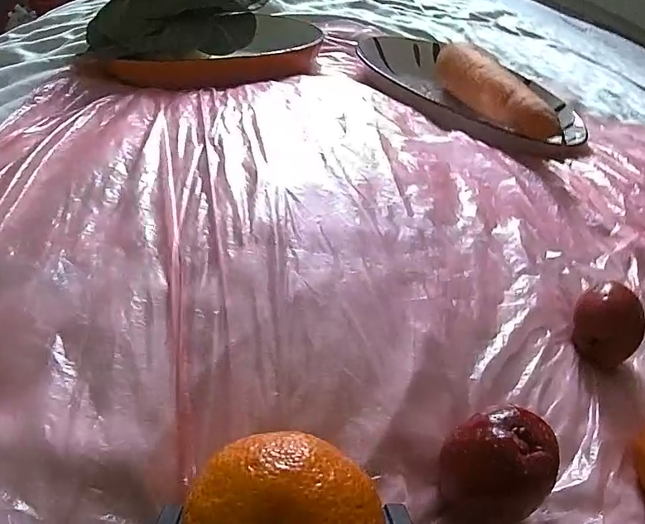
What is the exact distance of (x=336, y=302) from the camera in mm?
163

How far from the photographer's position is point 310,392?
13.7 centimetres

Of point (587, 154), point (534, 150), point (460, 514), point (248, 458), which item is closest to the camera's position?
point (248, 458)

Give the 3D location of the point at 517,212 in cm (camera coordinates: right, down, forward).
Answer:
(9.4, -2.8, 23.3)

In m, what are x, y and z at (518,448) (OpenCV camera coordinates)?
(0.051, 0.045, 0.116)

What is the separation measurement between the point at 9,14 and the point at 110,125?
165.4cm

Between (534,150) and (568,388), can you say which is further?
(534,150)

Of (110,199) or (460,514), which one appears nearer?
(460,514)

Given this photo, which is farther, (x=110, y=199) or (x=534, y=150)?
(x=534, y=150)

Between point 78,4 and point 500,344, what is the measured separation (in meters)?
0.612

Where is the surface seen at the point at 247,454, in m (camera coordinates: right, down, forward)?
(-0.015, 0.038, 0.094)

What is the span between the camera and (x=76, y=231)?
16.6 centimetres

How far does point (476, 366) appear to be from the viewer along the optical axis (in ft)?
0.522

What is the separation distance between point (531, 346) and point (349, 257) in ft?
0.240

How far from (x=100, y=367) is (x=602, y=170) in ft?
1.078

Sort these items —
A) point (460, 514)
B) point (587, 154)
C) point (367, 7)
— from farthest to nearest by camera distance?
point (367, 7) > point (587, 154) > point (460, 514)

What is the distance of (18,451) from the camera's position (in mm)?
104

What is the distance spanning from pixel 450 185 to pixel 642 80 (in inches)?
32.01

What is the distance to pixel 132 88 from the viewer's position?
28.8 centimetres

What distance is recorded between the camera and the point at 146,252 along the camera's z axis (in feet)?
0.536

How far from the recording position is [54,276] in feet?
0.488

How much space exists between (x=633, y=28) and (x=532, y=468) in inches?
84.89

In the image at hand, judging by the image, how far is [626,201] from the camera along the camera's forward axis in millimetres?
281
